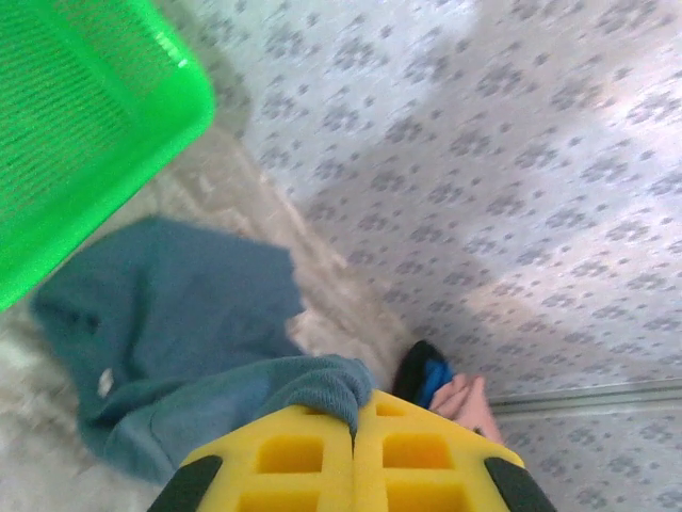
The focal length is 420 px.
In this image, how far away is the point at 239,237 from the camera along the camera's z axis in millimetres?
562

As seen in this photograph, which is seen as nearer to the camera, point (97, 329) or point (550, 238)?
point (97, 329)

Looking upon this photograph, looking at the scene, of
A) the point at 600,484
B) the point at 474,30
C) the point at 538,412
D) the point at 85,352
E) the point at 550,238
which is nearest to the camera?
the point at 85,352

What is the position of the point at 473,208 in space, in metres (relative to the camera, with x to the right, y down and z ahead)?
(0.188, -0.071, 0.618)

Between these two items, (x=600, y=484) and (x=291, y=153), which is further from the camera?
(x=600, y=484)

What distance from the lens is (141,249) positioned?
0.45m

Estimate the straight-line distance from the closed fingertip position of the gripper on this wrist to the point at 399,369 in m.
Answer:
0.73

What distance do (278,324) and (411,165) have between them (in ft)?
0.94

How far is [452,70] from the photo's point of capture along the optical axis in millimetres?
485

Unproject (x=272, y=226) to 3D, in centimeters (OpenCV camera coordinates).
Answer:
(-11.2, -4.5, 63.4)

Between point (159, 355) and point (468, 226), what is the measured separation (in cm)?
46.2

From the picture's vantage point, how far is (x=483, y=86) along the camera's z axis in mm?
491

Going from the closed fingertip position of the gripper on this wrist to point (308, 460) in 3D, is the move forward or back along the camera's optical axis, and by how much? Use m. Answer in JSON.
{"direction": "back", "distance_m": 0.021}

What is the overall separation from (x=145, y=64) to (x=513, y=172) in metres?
0.47

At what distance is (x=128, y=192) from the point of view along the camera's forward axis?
35.8cm

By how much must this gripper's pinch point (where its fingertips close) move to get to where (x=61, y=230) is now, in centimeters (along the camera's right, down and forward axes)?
(-21.6, -5.4, 21.9)

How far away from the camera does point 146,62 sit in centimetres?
46.1

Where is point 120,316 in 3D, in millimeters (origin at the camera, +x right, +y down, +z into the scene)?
(-222, 59, 409)

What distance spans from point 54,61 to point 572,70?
0.56 m

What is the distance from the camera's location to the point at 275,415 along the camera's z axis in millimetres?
77

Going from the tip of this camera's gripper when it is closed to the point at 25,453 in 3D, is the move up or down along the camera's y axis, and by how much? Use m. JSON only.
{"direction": "down", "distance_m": 0.122}

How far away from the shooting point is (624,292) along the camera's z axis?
66.9cm

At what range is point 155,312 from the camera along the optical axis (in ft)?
1.43

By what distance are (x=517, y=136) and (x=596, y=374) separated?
0.58 meters

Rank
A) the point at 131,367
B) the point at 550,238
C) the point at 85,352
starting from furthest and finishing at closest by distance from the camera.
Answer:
the point at 550,238 > the point at 131,367 > the point at 85,352

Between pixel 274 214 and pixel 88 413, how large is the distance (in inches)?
14.42

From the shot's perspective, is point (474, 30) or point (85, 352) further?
point (474, 30)
